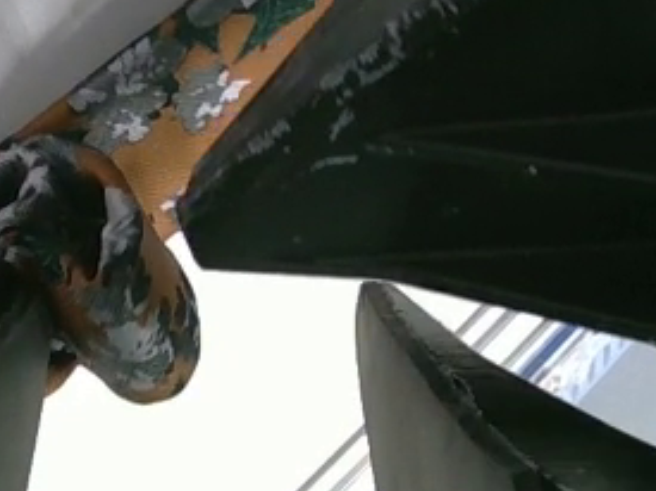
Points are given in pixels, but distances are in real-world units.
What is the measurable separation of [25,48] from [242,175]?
0.044 metres

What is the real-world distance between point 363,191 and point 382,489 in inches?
1.72

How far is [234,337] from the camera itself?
0.220 m

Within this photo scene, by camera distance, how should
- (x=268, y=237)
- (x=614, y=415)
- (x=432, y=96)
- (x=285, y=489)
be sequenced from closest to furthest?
(x=432, y=96) → (x=268, y=237) → (x=285, y=489) → (x=614, y=415)

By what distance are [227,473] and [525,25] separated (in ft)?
0.597

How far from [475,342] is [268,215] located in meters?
0.213

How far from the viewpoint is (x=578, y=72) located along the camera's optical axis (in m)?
0.102

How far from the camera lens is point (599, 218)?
4.54 inches

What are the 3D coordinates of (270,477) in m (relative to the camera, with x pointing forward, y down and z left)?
(0.272, 0.066, 0.017)

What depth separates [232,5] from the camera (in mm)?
150

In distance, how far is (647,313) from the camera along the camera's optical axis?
118mm

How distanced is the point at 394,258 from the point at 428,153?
0.063 ft

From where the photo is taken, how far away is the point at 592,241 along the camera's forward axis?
118 millimetres

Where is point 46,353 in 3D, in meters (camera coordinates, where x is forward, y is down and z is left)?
(0.144, 0.017, 0.045)

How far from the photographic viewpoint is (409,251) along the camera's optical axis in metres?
0.127

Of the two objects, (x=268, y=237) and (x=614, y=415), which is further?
(x=614, y=415)

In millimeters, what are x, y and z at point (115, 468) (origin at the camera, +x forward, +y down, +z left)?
(213, 51, 49)

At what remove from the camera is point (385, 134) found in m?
0.113

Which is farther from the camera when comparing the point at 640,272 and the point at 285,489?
the point at 285,489

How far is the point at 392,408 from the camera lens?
12.5cm

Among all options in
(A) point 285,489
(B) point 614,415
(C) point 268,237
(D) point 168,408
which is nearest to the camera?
(C) point 268,237

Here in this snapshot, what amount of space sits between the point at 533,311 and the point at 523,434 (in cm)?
3.8

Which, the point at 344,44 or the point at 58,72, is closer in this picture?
the point at 344,44
